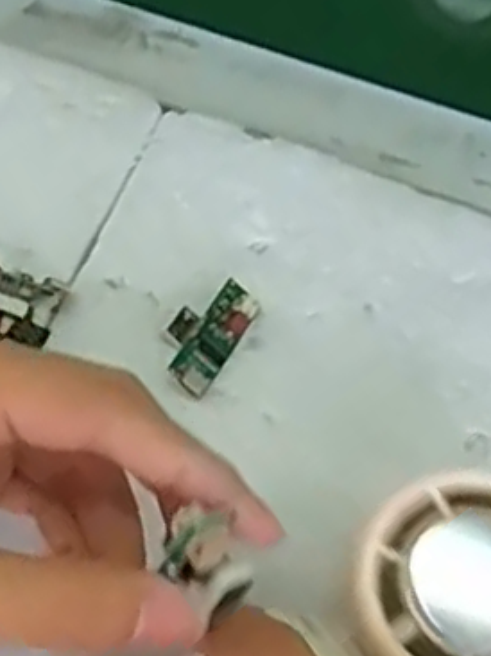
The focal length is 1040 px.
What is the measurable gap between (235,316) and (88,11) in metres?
0.15

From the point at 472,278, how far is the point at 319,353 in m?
0.06

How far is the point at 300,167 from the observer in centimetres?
36.7

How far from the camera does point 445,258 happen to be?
0.35 meters

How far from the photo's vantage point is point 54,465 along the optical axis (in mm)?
262

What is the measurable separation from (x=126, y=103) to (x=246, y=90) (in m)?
0.05

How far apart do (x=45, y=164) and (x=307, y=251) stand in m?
0.09

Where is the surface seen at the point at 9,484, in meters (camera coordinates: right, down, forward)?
(-0.062, 0.041, 0.268)

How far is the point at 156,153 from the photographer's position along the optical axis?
0.36m

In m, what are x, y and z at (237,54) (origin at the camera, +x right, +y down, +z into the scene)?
(-0.003, -0.105, 0.406)

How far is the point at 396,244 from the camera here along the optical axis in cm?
35.5

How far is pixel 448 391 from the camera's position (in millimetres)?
331

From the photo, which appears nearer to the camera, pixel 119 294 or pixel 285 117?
pixel 119 294

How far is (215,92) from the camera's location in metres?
0.40

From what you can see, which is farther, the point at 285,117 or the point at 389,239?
the point at 285,117

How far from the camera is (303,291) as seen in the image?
34.4cm

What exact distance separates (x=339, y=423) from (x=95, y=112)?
0.464ft

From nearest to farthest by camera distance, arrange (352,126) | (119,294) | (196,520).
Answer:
(196,520)
(119,294)
(352,126)

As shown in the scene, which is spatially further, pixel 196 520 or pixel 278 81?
pixel 278 81

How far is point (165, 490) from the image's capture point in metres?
0.23

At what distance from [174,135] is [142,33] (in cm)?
6.1

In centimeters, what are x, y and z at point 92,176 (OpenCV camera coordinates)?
(-5.3, -5.2, 35.6)

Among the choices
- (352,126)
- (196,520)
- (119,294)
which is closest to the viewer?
(196,520)
